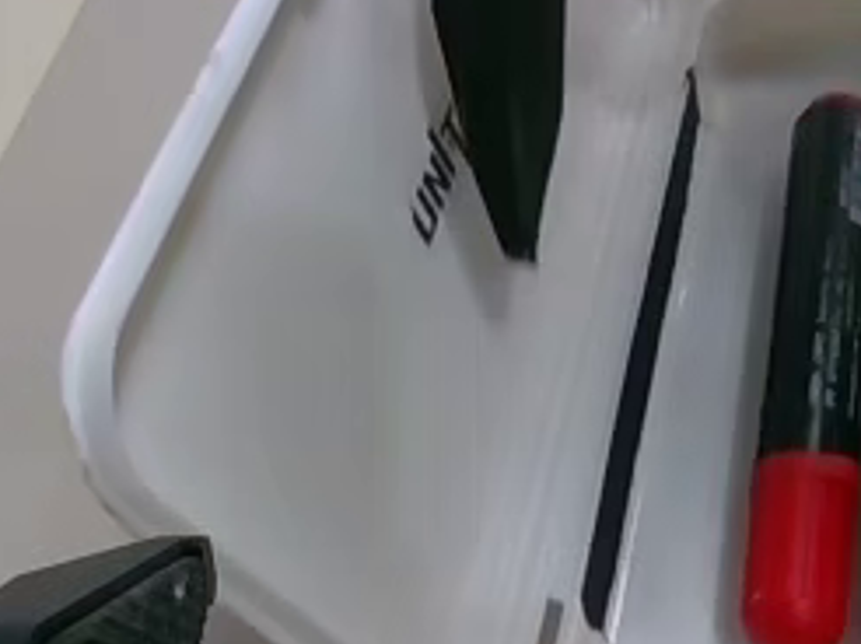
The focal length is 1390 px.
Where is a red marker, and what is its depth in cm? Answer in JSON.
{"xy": [806, 502], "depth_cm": 22.7}
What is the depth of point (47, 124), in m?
0.401
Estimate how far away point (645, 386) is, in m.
0.266
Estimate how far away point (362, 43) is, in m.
0.208
